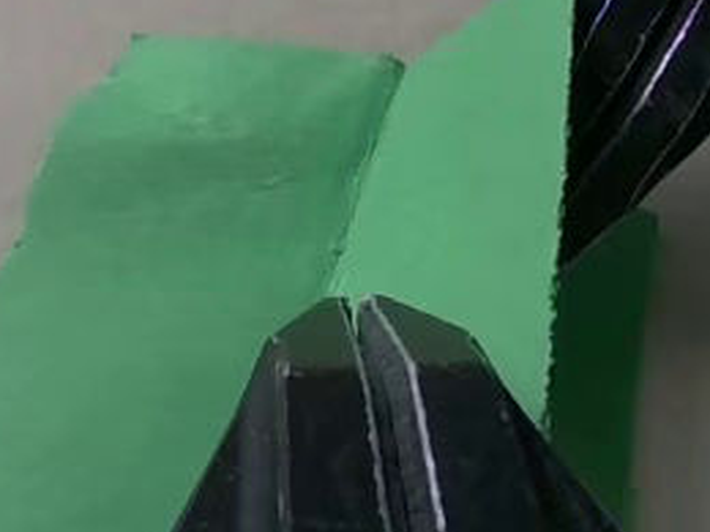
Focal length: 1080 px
Input: How far does the camera sit from point (670, 522) in centimetres?
Output: 13.4
Input: Distance from camera to point (348, 53): does it exceed 20 cm? (yes/no)
Output: no
Input: Less than 3 cm from the camera: is that where point (290, 413) is? (yes/no)
Output: no
